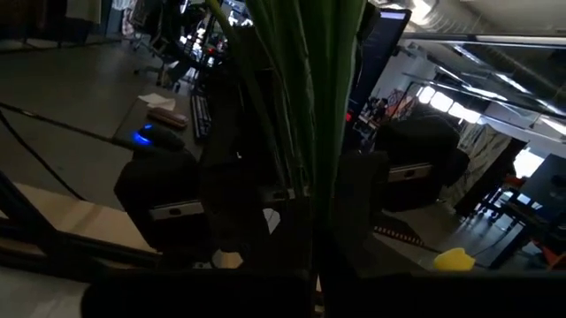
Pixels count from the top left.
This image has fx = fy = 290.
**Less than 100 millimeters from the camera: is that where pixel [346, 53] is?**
yes

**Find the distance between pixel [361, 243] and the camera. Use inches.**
2.7 inches

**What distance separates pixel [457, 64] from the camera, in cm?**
480.6 centimeters

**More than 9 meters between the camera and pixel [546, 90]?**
no

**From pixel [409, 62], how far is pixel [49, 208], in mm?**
5302 millimeters

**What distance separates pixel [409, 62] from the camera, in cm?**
483.8 centimeters

